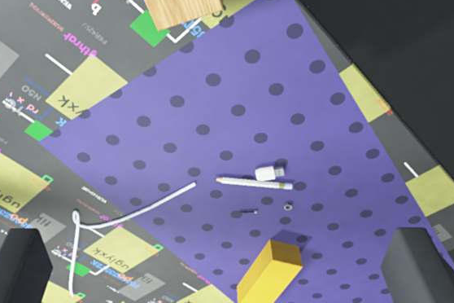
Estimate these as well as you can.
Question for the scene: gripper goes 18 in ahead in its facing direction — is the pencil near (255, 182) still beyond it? no
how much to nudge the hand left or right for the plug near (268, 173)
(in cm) right by 7.7 cm
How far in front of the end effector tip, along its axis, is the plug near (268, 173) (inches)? approx. 11.7 in
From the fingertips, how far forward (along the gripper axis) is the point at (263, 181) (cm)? approx. 30.5 cm
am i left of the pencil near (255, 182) yes
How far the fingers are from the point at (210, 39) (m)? approx. 0.322 m
